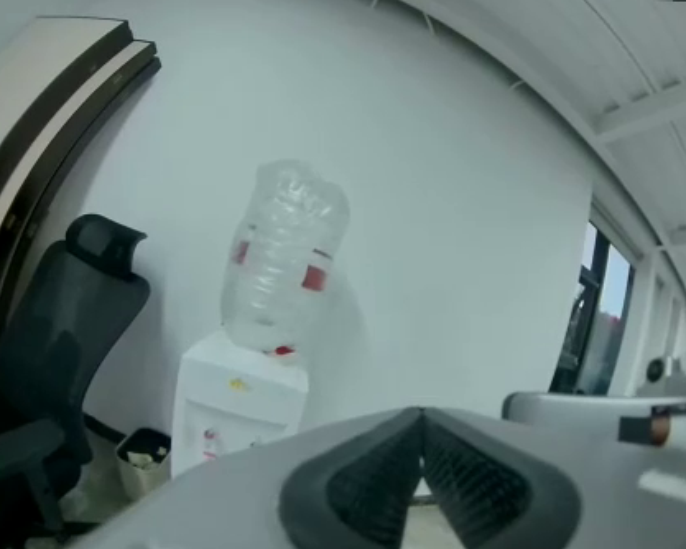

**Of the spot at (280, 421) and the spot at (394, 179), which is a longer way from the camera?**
spot at (394, 179)

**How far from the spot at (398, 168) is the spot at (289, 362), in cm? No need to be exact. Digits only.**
91

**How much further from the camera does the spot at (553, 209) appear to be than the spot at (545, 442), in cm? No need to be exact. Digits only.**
113

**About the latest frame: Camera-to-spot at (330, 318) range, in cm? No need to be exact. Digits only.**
101

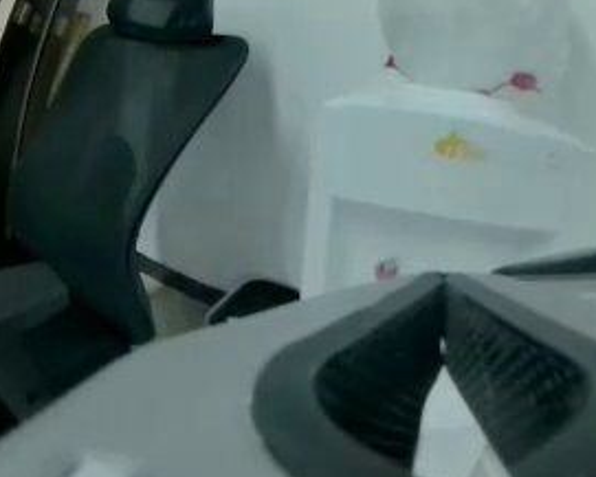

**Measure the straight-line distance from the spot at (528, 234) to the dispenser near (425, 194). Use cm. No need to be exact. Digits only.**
12

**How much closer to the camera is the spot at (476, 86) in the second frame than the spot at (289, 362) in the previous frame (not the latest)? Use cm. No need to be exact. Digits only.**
34

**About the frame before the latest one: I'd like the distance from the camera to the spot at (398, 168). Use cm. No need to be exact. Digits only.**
106

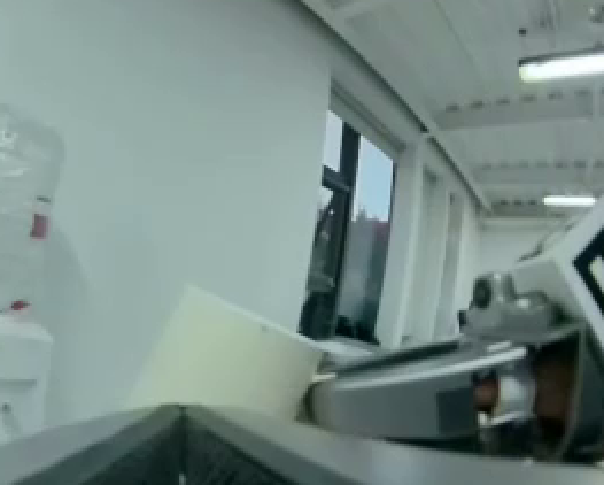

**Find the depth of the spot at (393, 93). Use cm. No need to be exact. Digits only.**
306

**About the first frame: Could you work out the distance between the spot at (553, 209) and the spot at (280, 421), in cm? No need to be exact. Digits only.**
177

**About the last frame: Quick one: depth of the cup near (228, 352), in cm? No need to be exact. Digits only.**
15

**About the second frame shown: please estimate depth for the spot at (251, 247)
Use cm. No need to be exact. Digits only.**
103

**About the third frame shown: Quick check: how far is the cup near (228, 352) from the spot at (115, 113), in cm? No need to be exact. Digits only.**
128

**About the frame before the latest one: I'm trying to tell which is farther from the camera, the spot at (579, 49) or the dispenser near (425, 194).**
spot at (579, 49)

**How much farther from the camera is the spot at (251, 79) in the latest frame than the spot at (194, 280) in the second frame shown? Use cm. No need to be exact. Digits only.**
52

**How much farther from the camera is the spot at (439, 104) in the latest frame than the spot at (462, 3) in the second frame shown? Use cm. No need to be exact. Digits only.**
307

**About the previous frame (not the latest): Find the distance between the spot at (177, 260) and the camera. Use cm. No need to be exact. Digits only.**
119

